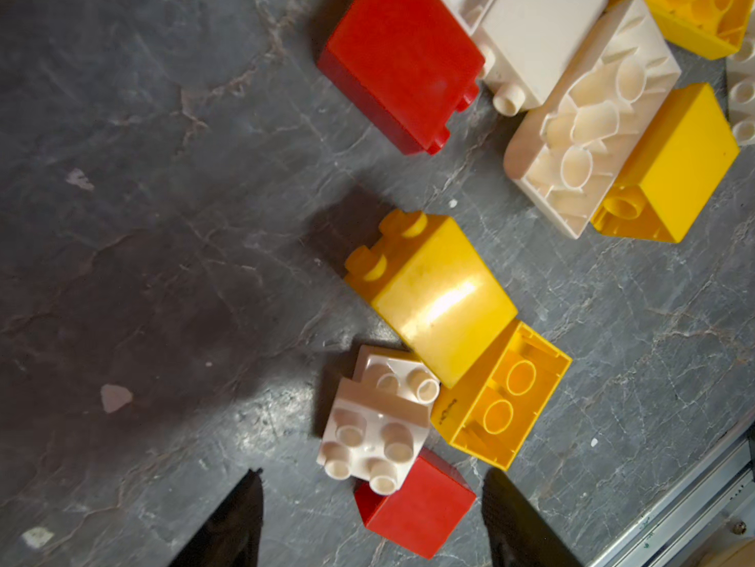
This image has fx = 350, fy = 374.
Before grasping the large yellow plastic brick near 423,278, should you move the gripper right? Yep.
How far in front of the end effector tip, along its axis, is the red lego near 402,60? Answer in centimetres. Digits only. 5.2
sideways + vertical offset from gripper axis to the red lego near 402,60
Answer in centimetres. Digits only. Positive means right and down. (1.0, -9.8)
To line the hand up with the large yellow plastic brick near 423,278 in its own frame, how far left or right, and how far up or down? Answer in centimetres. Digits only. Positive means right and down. (1.5, -4.8)
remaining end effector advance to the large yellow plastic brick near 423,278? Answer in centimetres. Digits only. 2.5
